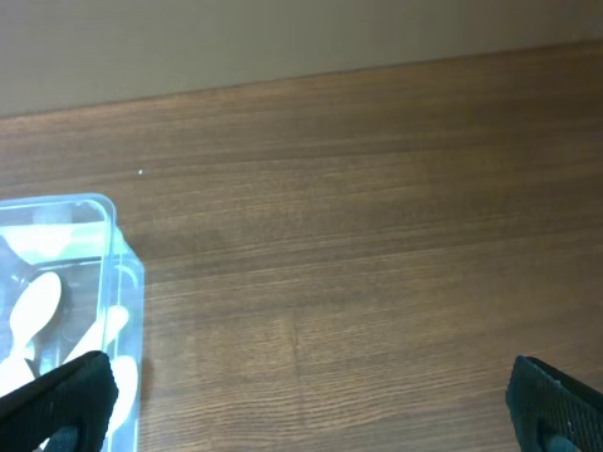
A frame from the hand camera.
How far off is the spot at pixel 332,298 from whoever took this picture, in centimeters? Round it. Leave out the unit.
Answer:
37
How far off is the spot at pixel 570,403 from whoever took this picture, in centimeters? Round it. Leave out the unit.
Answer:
7
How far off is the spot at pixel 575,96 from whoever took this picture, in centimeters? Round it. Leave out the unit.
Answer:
49
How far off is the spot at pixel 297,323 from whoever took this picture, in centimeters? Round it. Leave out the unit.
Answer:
36
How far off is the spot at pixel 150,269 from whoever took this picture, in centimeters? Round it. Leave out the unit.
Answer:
38
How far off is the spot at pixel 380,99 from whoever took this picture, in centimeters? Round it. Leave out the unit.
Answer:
48
